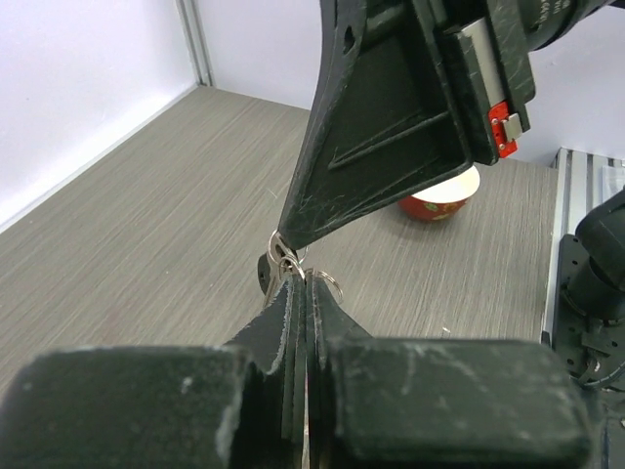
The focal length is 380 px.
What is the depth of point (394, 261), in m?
0.49
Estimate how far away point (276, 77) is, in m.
0.77
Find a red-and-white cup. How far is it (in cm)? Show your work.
Location: (437, 202)
Opposite edges: (409, 215), (478, 183)
Size in pixels = √((478 - 409)² + (215 - 183)²) = 76 px
True size ≈ 9.6 cm
Depth = focal length × true size / size in pixels = 380 × 9.6 / 76 = 48.0 cm
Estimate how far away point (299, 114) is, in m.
0.72
